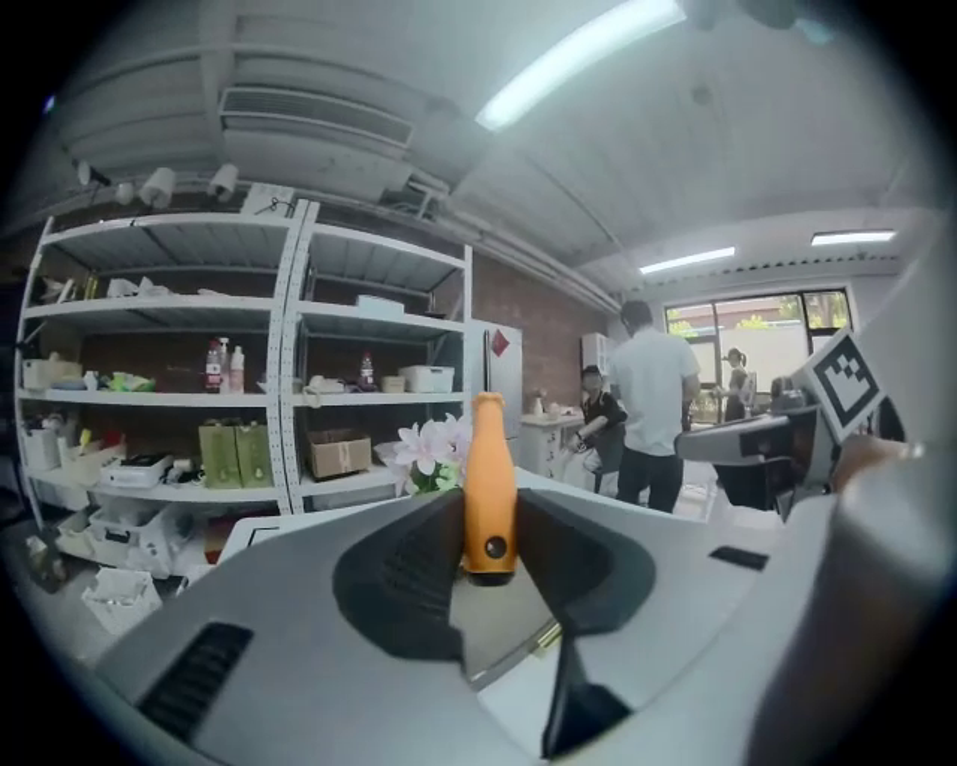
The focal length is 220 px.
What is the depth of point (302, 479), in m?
0.869
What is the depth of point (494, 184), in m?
1.678
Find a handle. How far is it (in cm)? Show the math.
Position in the image: (488, 485)
Endpoints: (462, 489), (516, 489)
Size in the image = 516 - 462 = 54 px
Real size: about 2.5 cm
Depth = focal length * real size / size in the image = 220 * 2.5 / 54 = 10.2 cm
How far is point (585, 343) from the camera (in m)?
3.387
